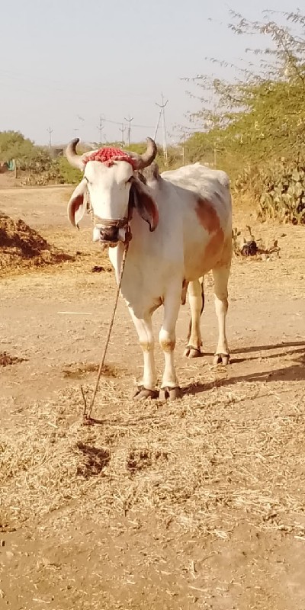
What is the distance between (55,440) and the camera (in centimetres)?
493

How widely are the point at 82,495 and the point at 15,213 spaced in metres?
16.8

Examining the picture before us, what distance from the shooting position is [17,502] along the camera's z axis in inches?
164

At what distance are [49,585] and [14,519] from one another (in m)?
0.70

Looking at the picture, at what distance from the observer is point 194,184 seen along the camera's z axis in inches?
252

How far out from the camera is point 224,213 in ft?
21.6

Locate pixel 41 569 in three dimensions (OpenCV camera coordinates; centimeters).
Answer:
(-56, 135, 354)

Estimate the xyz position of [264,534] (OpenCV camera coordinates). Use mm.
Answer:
(610, 1251, 3797)

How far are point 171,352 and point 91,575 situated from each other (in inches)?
98.3

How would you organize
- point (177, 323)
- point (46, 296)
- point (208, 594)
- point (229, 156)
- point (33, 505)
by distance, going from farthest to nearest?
point (229, 156) → point (46, 296) → point (177, 323) → point (33, 505) → point (208, 594)

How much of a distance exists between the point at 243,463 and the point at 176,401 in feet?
3.83

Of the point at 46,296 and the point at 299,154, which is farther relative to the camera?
the point at 299,154

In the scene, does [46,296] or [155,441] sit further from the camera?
[46,296]

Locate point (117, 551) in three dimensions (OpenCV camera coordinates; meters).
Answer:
(-0.19, 1.30, 3.68)

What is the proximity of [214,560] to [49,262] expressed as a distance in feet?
31.8

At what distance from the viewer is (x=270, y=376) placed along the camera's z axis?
6348mm

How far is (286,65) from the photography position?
41.5 feet

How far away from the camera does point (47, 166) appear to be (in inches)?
1984

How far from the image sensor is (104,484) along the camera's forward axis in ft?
14.1

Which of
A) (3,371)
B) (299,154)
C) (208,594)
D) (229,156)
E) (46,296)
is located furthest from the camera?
(229,156)

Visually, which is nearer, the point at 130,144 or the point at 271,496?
the point at 271,496

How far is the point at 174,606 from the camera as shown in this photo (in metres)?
3.23

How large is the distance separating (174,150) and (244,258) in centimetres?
1635
